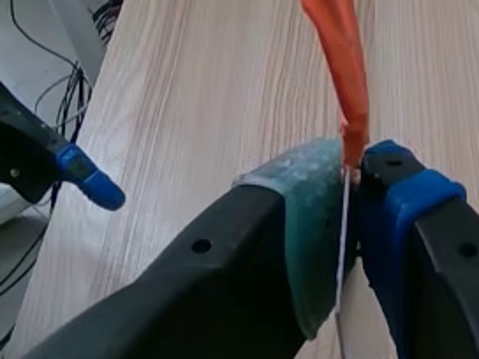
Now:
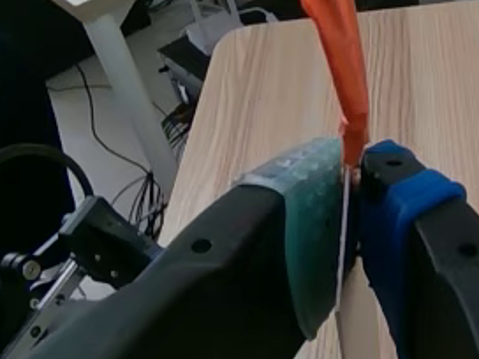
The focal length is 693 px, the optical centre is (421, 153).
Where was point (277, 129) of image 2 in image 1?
[219, 20]
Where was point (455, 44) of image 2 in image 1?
out of view
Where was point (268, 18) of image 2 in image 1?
out of view
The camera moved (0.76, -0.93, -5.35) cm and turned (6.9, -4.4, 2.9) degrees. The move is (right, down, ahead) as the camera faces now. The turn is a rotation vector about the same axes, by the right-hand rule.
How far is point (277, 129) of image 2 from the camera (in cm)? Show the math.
Match in image 1: (219, 20)
Lens distortion: small
Corrected for the turn = (219, 20) rotated by (-6.9, 4.4, -2.9) degrees = (274, 115)
Shift in y = 115 - 129 = -14 px
Pixels from centre = 115 - 153 = -38 px
Depth = (focal length * move down - pixels from centre * move ahead) / shift = (693 * (-0.93) - (-38) * (-5.35)) / (-14) = (-644.49 - 203.3) / (-14) = -847.79 / (-14) = 60.6 cm
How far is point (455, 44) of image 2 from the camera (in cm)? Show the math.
Match in image 1: out of view, so can't triangulate
Depth by eye: about 68.0 cm
